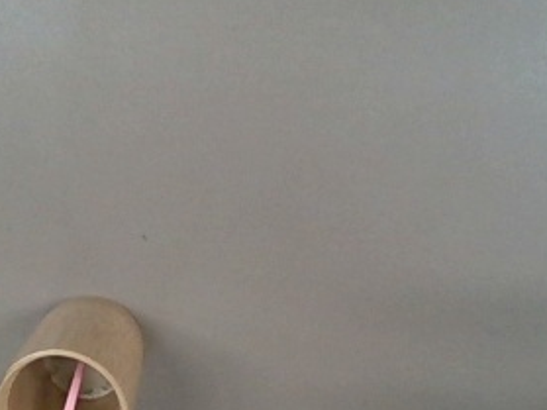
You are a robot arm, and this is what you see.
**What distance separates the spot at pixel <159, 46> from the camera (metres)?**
0.516

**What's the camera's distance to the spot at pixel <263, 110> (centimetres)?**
52.7

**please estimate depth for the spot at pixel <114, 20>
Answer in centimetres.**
51.2

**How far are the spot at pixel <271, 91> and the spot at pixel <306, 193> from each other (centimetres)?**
7.4

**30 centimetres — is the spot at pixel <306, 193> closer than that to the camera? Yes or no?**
no

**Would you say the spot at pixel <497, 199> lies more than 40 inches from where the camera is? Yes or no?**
no

